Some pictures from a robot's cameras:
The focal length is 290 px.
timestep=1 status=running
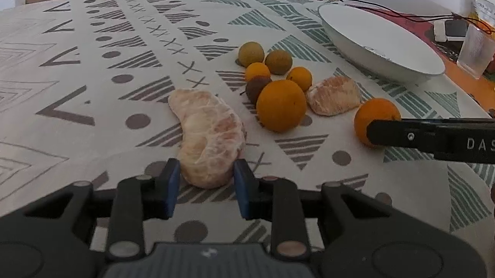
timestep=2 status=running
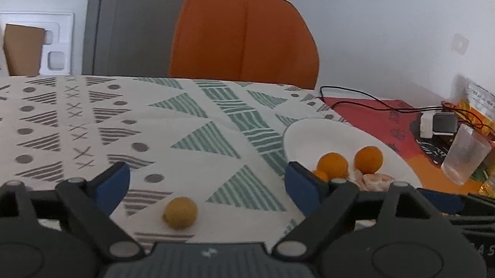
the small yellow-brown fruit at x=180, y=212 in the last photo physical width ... 2.7 cm
